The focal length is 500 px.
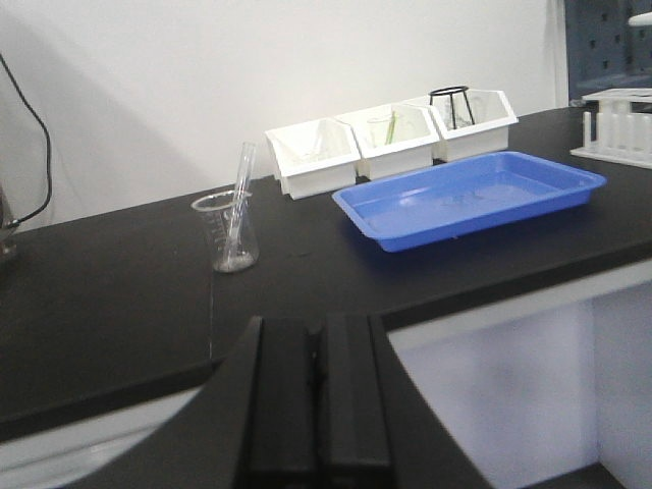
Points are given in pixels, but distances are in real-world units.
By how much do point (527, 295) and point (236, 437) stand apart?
0.537 meters

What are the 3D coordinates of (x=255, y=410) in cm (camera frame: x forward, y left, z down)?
(8.5, 1.0, 3.1)

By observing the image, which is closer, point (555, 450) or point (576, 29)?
point (555, 450)

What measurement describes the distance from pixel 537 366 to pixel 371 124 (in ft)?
2.070

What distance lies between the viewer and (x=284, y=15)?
113.2cm

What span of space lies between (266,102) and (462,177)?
1.717ft

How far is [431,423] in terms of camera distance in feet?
0.261

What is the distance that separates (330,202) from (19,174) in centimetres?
72.9

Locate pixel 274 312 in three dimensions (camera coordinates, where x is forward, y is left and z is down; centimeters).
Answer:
(56.4, 4.5, 9.9)

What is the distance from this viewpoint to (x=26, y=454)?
1.637ft

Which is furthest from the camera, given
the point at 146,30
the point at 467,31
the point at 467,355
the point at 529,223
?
the point at 467,31

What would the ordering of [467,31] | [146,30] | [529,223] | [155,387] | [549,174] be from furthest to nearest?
1. [467,31]
2. [146,30]
3. [549,174]
4. [529,223]
5. [155,387]

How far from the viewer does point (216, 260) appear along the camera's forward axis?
27.49 inches

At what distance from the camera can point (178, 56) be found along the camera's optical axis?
44.08 inches

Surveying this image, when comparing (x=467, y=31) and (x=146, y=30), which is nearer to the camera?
(x=146, y=30)

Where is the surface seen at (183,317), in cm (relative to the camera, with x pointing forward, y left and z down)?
(59.5, 15.4, 11.0)

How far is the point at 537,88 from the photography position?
50.45 inches

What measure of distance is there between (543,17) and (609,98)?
0.510 metres

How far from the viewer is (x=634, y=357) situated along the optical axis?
0.951 m

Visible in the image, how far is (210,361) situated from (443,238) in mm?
328

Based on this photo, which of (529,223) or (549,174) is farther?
(549,174)

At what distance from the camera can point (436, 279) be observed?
0.560m

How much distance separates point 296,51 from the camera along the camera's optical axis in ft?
3.798
